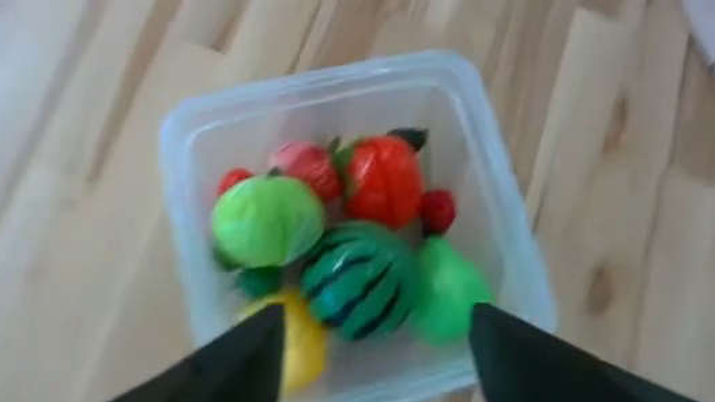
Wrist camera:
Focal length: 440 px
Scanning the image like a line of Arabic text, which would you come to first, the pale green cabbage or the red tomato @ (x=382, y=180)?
the red tomato

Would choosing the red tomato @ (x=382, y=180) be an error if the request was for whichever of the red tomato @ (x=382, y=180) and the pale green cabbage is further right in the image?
no

